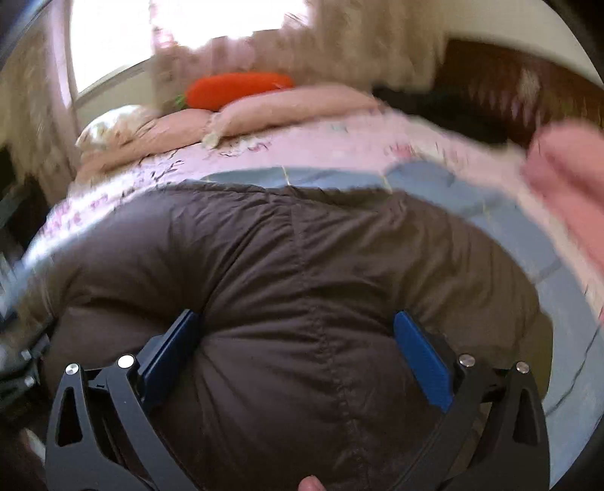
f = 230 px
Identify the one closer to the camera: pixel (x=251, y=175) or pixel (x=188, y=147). Pixel (x=251, y=175)
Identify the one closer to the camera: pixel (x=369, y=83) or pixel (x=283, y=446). Pixel (x=283, y=446)
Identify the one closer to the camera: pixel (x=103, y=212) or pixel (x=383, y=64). Pixel (x=103, y=212)
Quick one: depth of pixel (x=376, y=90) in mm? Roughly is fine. 811 millimeters
